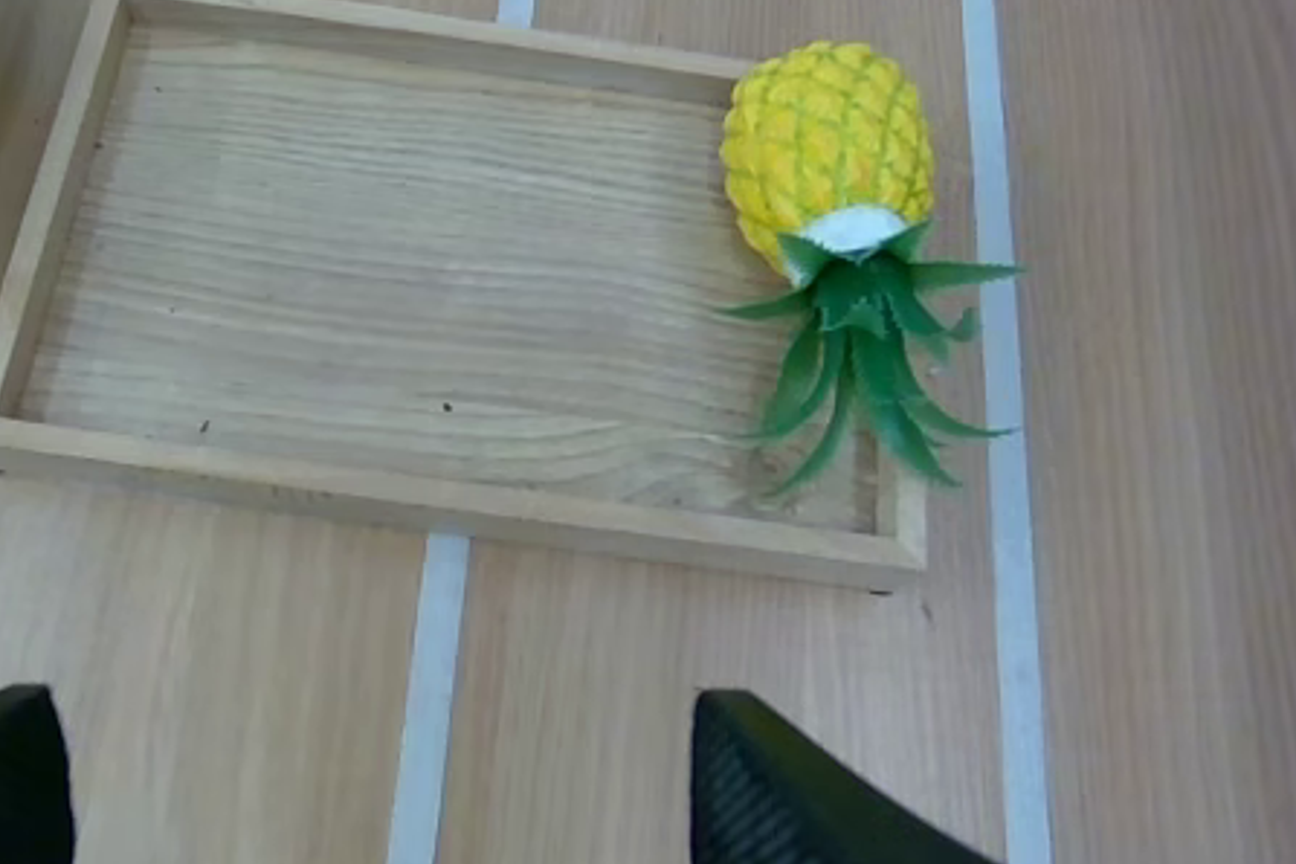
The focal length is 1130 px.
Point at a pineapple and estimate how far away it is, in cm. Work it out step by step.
Position in the image: (824, 149)
Endpoints: (859, 45), (882, 441)
Span in pixels = sqrt((882 - 859)^2 + (441 - 45)^2) = 397 px
True span ≈ 11.0 cm
Depth = focal length * true span / span in pixels = 1130 * 11.0 / 397 = 31.3 cm
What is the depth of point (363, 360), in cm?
32.8
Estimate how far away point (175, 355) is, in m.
0.324
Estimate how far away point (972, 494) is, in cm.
33.6
